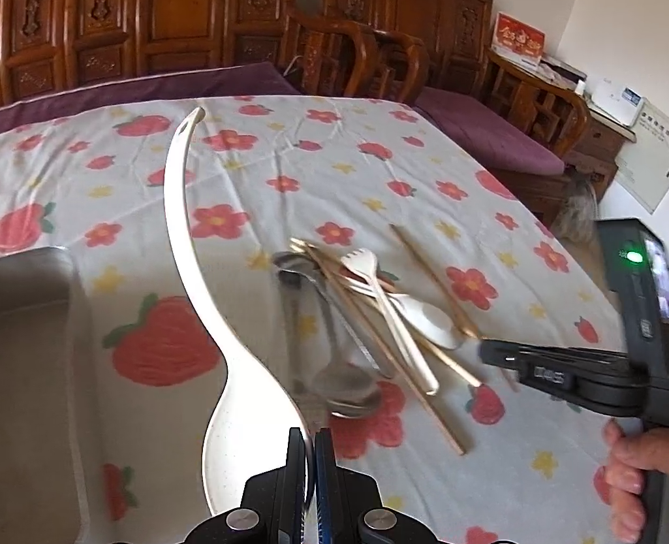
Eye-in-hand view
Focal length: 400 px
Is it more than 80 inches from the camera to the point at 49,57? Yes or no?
no
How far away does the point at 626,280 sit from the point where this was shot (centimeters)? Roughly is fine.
Approximately 17 centimeters.
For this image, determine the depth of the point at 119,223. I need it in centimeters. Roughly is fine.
That's 33 centimeters.
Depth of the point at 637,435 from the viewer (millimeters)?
150 millimeters from the camera.
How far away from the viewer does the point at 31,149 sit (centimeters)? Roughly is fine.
I'd say 42 centimeters.
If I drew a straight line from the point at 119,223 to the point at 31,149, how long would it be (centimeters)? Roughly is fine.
Looks like 27 centimeters.
